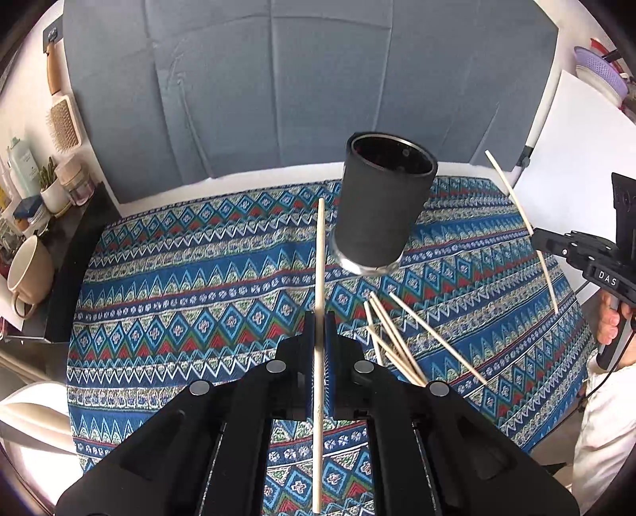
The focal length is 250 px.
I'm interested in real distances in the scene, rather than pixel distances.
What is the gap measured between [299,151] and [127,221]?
1.259 feet

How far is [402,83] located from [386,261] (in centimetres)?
35.8

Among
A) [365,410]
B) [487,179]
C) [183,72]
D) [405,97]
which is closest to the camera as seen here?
[365,410]

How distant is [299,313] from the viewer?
0.982 feet

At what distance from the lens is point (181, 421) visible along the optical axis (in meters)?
0.051

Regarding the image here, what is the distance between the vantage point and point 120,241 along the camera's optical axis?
0.353 meters

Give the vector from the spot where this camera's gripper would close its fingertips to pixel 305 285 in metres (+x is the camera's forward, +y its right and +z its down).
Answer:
(0.198, -0.015, 0.001)

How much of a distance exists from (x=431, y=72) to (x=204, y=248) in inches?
21.64

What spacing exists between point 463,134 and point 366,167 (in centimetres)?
48.2

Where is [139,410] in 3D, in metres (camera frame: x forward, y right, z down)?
(0.196, -0.218, 0.187)

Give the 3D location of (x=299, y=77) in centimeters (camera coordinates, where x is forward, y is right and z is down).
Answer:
(33.6, -3.1, -31.0)

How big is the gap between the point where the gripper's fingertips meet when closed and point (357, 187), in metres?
0.172

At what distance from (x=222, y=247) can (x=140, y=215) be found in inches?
8.52

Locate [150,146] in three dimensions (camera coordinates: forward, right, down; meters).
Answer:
(0.354, -0.321, -0.215)

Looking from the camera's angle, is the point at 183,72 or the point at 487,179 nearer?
the point at 183,72

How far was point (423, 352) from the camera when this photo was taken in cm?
27.4

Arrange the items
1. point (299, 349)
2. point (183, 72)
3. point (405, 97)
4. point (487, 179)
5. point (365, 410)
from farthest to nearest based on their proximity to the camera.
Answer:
point (487, 179) > point (405, 97) > point (183, 72) > point (299, 349) > point (365, 410)

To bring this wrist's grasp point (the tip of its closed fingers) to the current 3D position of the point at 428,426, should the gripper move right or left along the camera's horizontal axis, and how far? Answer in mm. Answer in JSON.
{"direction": "right", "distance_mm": 34}

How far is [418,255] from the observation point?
0.372 meters

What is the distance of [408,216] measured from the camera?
268 mm

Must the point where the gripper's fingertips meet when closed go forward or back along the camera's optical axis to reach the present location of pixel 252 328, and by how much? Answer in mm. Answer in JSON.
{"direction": "forward", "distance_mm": 154}

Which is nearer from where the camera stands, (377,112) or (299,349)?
(299,349)

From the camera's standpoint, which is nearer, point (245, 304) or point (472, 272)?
point (245, 304)

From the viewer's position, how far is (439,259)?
0.369 metres

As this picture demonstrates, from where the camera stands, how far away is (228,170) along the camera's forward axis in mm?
457

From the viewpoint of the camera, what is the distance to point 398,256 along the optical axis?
0.347 m

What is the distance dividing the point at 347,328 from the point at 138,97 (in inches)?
19.93
